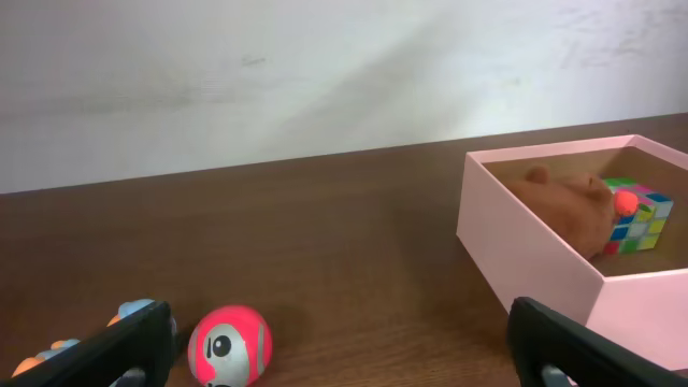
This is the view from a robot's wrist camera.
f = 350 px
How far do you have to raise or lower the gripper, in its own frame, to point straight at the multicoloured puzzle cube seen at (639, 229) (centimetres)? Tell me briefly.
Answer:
You'd move 10.3 cm down.
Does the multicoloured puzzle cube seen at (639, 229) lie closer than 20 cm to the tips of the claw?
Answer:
No.
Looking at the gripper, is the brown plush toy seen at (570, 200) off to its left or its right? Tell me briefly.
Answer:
Pretty sure it's right.
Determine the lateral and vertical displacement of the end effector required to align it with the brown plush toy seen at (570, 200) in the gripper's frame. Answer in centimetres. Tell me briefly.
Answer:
You'd move 19.2 cm right and 6.3 cm down.
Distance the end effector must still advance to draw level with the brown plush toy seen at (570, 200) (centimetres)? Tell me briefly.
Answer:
19.4 cm from the fingertips.
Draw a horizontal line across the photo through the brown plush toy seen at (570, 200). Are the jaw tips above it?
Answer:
No.
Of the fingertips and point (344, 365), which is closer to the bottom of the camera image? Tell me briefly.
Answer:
Point (344, 365) is closer to the bottom edge than the fingertips.
